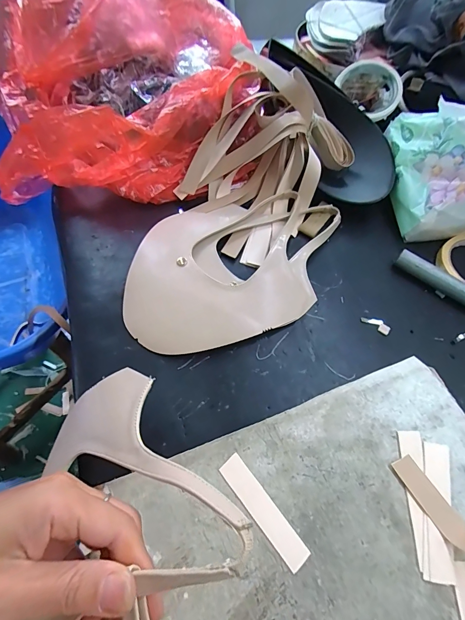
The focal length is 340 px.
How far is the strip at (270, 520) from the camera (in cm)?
23.8
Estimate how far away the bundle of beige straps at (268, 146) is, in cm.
39.5
